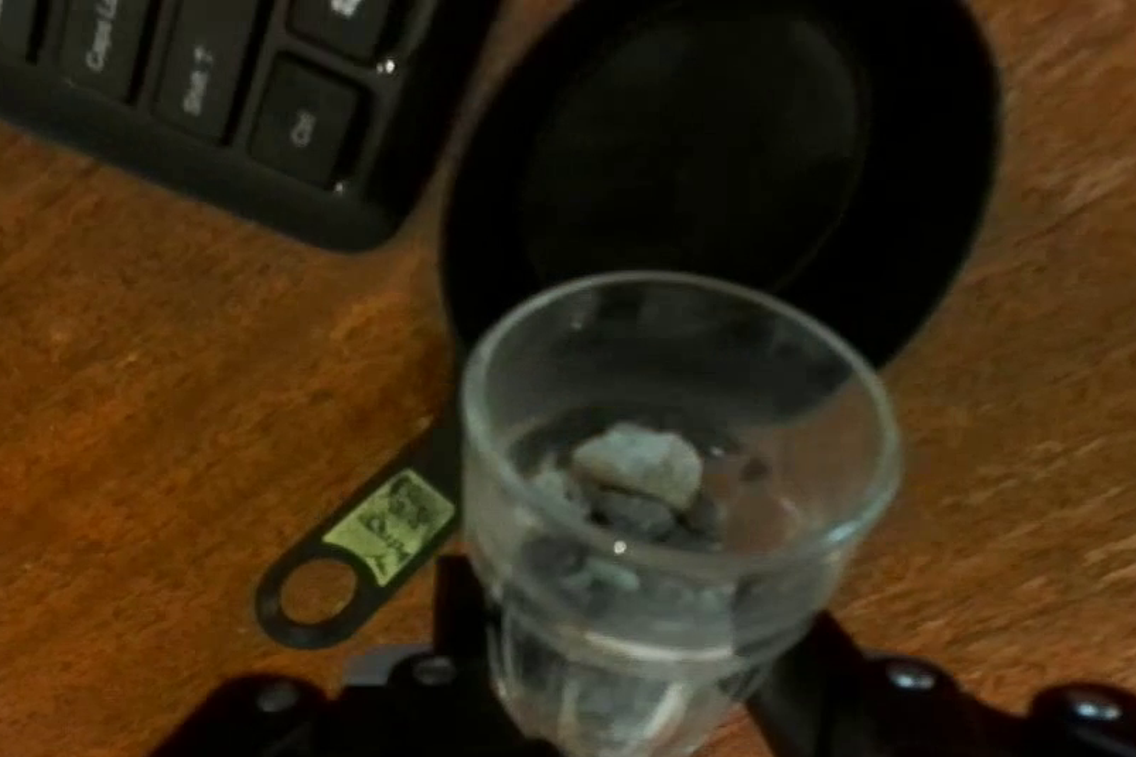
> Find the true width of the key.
19 millimetres
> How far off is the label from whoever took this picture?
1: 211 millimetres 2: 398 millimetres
1
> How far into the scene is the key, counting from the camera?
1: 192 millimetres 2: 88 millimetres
1
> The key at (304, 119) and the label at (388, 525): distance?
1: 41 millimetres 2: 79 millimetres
2
